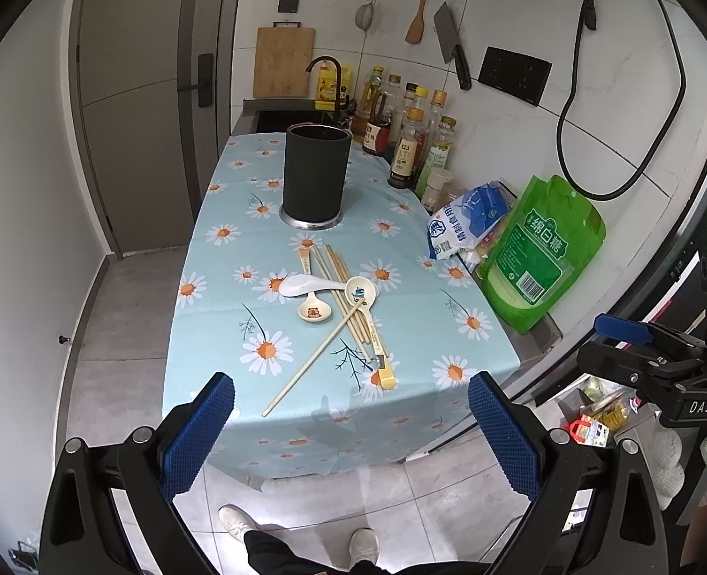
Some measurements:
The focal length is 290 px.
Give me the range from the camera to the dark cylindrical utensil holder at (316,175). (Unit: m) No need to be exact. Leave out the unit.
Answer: 0.44
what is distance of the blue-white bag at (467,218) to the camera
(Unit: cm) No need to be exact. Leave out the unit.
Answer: 49
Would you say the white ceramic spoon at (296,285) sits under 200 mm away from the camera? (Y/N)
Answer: N.
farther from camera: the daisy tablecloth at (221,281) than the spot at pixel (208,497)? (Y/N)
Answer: N.
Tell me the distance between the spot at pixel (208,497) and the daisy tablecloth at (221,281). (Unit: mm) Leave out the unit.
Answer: 979
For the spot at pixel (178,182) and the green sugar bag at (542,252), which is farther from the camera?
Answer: spot at pixel (178,182)
